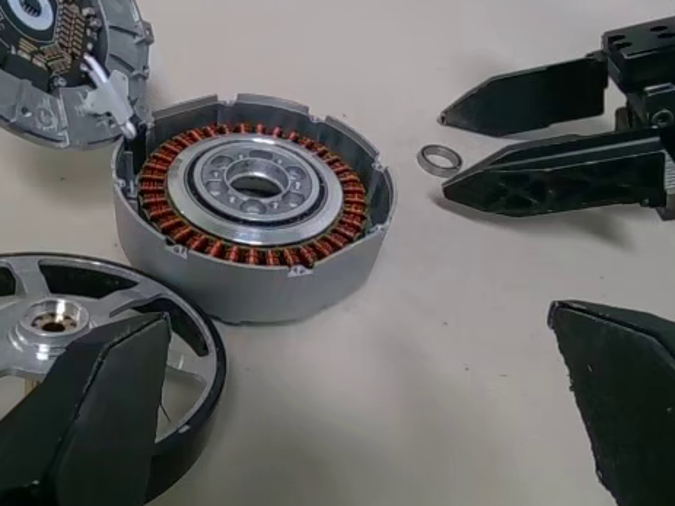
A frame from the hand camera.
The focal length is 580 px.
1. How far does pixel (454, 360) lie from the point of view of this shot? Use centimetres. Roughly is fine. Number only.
18
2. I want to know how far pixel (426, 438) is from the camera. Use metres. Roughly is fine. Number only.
0.16
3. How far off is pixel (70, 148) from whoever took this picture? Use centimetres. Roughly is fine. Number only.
16
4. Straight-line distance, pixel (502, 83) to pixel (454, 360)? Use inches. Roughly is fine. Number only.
6
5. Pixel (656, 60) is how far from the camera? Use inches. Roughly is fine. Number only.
8
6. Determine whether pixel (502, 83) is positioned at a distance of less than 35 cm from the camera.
yes
